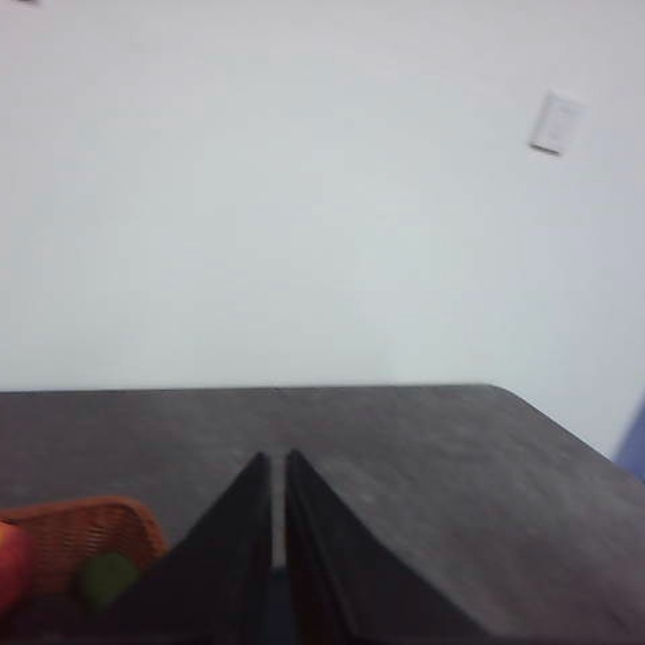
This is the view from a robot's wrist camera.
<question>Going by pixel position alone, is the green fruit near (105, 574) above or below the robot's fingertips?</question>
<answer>below</answer>
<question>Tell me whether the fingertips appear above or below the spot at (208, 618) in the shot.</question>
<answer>above</answer>
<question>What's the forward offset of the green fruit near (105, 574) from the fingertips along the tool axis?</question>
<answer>28.1cm</answer>
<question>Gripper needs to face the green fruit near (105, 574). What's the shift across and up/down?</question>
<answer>left: 13.9cm and down: 28.6cm</answer>
